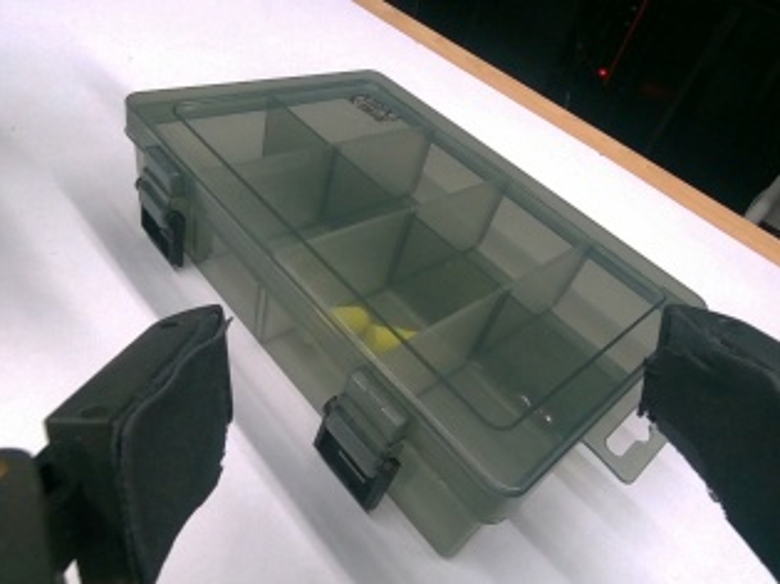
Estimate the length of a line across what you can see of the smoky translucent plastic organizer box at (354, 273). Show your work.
True size ≈ 21.3 cm
Opposite edges: (127, 110), (635, 476)
Size in the image = √((635 - 127)² + (476 - 110)²) = 626 px
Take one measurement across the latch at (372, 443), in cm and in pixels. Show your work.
True size ≈ 2.6 cm
Opposite edges: (329, 401), (398, 469)
Size in the image = √((398 - 329)² + (469 - 401)²) = 97 px
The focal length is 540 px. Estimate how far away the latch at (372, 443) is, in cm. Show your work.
Distance from the camera = focal length × true size / size in the image = 540 × 2.6 / 97 = 14.5 cm
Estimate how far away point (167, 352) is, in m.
0.076
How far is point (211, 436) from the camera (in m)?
0.082
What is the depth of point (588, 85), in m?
1.917
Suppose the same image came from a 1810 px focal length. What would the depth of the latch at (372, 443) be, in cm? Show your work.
Distance from the camera = focal length × true size / size in the image = 1810 × 2.6 / 97 = 48.5 cm
